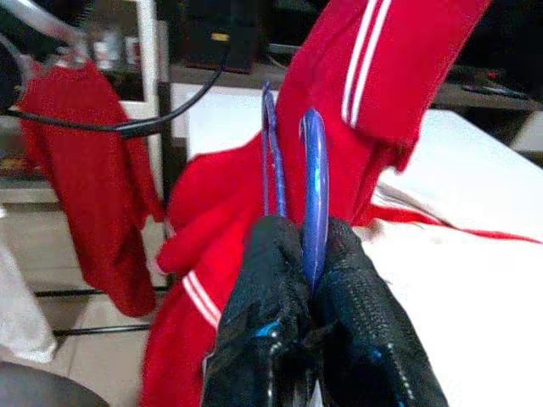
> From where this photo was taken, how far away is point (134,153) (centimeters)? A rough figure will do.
61 cm from the camera.
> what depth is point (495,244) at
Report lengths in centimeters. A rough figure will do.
26 cm.
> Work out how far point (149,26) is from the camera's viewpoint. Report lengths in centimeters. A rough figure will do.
Estimated at 98 cm.
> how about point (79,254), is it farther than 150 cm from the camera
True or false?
False
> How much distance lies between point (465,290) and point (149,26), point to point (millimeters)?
Around 1062 mm.
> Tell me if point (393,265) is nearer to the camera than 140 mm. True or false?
False
